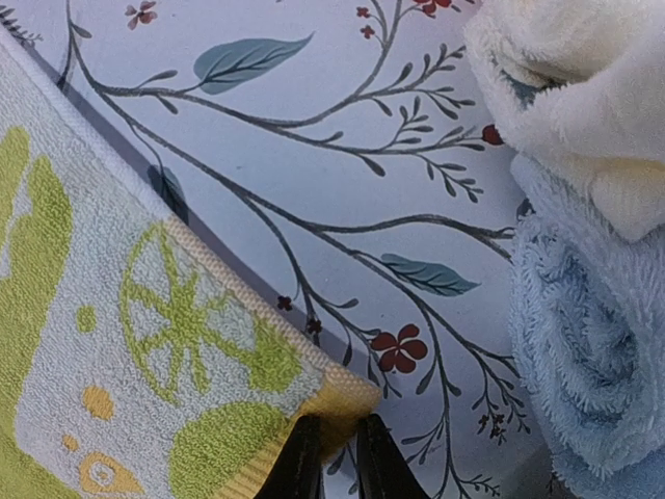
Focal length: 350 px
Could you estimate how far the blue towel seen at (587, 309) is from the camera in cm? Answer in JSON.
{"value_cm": 7.0}
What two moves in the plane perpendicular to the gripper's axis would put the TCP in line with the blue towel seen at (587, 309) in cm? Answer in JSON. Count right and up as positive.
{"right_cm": 6.0, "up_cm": 4.4}
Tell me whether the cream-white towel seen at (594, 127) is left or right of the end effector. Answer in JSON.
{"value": "right"}
